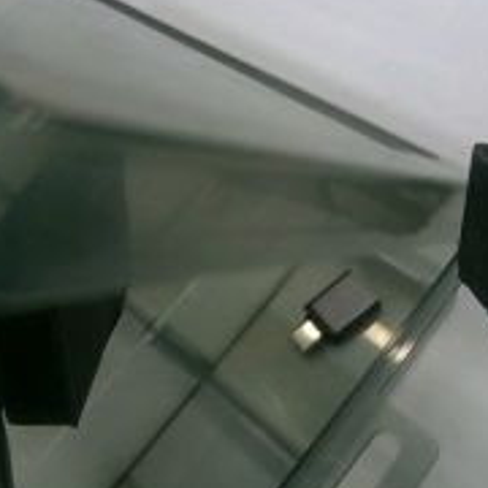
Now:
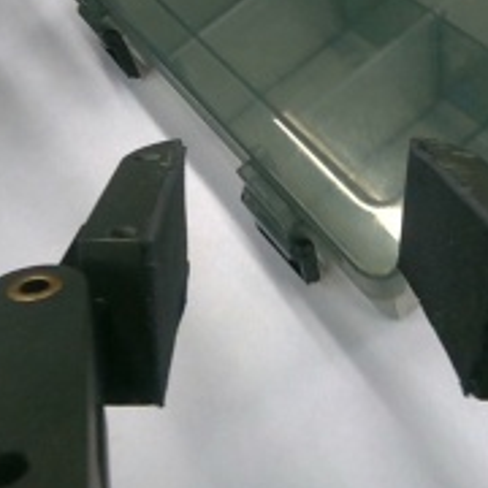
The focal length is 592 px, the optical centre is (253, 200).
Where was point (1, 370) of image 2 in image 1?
on the gripper
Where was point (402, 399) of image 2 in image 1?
out of view
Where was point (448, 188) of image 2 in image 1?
on the gripper
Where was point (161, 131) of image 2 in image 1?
out of view
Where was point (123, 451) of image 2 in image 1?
out of view
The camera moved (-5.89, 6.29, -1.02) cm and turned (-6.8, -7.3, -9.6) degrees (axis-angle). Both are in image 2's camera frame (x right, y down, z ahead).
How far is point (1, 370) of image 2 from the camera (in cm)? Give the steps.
Match in image 1: it moves with the camera, so can't triangulate
Estimated depth ≈ 5.9 cm
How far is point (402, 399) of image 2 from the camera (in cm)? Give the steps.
Match in image 1: out of view, so can't triangulate
Estimated depth ≈ 15.8 cm
